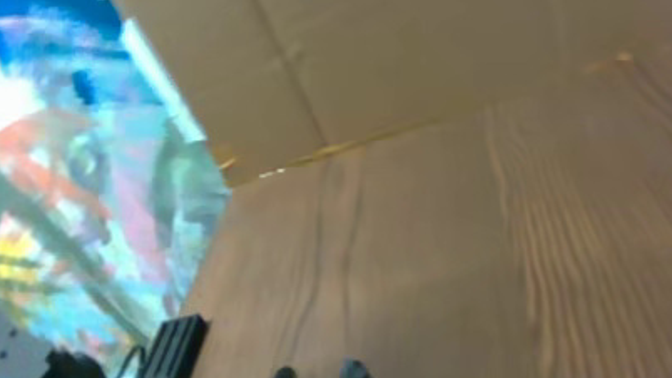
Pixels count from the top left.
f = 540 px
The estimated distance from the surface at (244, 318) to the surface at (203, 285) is 13.5 centimetres.
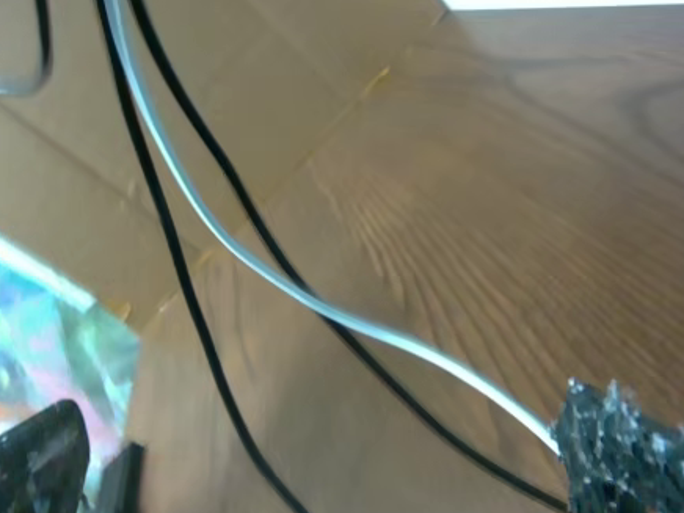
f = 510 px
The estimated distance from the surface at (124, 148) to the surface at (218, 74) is 20.2 centimetres.
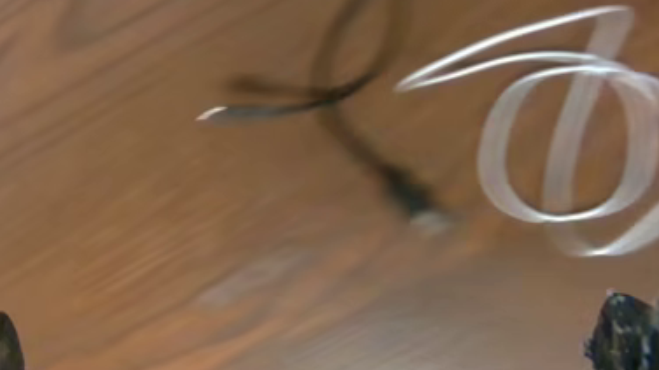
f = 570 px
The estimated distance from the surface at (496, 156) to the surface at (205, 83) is 18.9 centimetres.
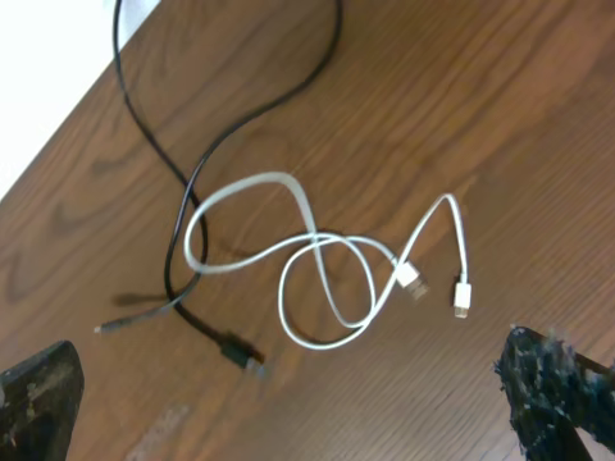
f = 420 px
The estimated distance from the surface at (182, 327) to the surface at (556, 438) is 33.0 centimetres.
